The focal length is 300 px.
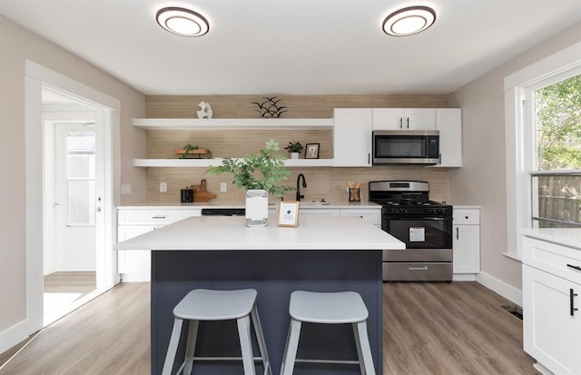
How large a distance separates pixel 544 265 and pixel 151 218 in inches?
137

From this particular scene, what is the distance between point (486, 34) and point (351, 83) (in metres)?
1.44

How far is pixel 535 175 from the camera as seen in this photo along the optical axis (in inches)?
106

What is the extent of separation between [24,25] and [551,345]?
4.04 m

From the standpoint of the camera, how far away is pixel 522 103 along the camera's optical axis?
2760 millimetres

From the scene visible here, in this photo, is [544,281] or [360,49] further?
[360,49]

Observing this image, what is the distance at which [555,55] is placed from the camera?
2.35 m

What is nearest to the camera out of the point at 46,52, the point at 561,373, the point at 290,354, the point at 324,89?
the point at 290,354

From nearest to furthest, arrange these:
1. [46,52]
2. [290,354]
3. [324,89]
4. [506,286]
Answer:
[290,354]
[46,52]
[506,286]
[324,89]

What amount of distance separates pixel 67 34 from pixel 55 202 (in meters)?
2.48

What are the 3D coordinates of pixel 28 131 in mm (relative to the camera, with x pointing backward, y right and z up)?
(-2223, -1964, 422)

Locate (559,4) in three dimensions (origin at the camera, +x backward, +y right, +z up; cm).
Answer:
(-195, 177, 121)

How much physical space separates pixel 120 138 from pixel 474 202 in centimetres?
418

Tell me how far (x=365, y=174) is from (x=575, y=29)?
2.37m

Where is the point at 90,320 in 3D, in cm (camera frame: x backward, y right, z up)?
(-252, -170, -113)

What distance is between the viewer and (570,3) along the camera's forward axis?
1949 mm

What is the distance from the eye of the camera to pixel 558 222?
2.44 meters

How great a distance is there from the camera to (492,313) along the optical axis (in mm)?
2590

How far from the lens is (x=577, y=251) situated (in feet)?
4.93

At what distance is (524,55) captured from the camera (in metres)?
2.68

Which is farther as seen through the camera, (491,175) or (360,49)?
(491,175)

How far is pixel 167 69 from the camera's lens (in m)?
3.06

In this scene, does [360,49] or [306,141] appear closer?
[360,49]
